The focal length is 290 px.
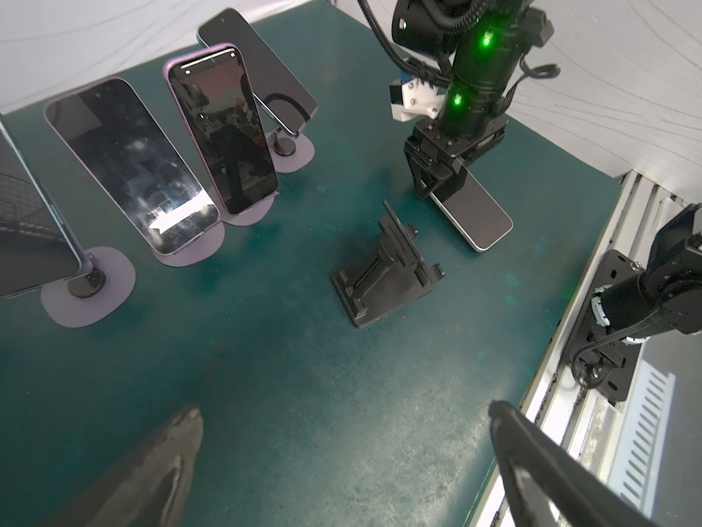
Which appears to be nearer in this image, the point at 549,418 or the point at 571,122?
the point at 549,418

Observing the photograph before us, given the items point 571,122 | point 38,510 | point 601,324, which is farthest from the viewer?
point 571,122

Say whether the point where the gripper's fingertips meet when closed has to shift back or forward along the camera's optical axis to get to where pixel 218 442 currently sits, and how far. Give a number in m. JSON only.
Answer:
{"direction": "forward", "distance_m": 0.175}

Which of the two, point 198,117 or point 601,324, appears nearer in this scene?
point 198,117

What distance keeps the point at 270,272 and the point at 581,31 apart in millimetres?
596

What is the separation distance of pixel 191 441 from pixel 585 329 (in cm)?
43.6

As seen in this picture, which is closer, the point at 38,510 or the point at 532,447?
the point at 532,447

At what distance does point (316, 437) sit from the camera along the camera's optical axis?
28.5cm

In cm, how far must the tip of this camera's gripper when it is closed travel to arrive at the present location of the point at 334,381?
22.4

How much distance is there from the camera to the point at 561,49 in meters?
0.497

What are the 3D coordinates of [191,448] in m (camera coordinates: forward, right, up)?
(0.090, -0.049, -0.052)

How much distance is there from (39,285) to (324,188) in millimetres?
310

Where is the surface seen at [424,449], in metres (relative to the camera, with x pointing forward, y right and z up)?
(0.295, 0.070, -0.168)

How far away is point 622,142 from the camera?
0.523 metres

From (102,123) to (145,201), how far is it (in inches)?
2.68

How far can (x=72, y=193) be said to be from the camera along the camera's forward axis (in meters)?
0.354

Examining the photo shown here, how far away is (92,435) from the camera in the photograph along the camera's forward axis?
25.8 centimetres

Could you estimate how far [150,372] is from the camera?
0.286m

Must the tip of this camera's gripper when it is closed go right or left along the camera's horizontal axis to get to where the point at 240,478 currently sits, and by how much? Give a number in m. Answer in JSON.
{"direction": "left", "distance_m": 0.094}

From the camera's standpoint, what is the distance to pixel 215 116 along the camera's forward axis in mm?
269

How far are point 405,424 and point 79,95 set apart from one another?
404 millimetres

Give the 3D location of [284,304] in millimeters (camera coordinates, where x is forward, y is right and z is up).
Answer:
(336, -76, -43)

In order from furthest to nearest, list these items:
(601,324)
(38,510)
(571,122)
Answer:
1. (571,122)
2. (601,324)
3. (38,510)

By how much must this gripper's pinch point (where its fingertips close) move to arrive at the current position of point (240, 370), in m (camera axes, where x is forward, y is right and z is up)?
(0.203, -0.109, -0.053)

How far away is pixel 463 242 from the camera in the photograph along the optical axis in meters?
0.411

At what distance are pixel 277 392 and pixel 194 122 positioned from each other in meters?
0.250

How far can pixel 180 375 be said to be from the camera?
289mm
